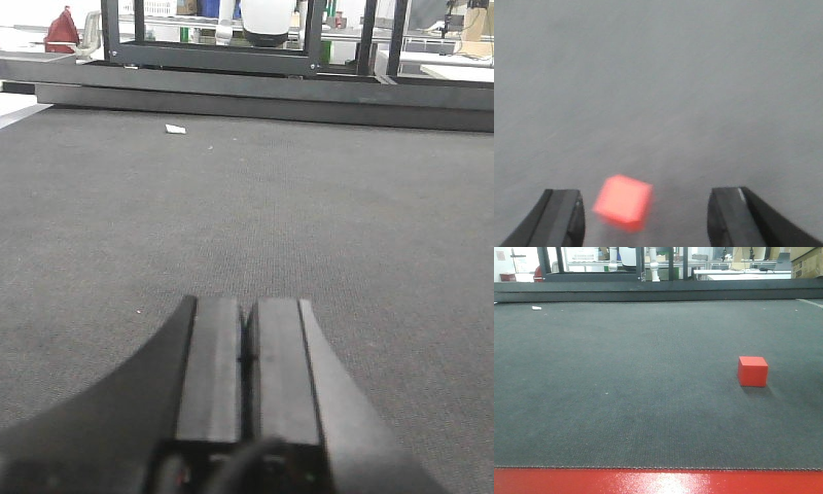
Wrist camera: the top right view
Question: Report the point-to-point distance between the point at column 776, row 124 and the magnetic block near column 623, row 201.
a: 8.0 inches b: 5.7 inches
Answer: a

Question: Report the point-to-point distance between the point at column 497, row 67 and the point at column 786, row 54.
a: 3.3 inches b: 7.2 inches c: 15.6 inches
Answer: c

Question: Report the point-to-point distance between the point at column 542, row 30 and the point at column 548, row 139.
a: 8.0 inches b: 4.3 inches
Answer: a

Question: Report the point-to-point distance between the point at column 541, row 42 and the point at column 512, row 87.
a: 3.5 inches b: 6.1 inches
Answer: a

Question: Estimate depth: the magnetic block near column 623, row 201.
a: 21.3 inches b: 6.3 inches c: 3.4 inches d: 11.6 inches
Answer: d

Question: Is the camera more than 9 inches away from the point at column 512, row 87?
a: Yes b: No
Answer: a

Question: Does the point at column 542, row 30 fall at a range of less than 9.4 inches from the camera?
a: Yes b: No
Answer: b

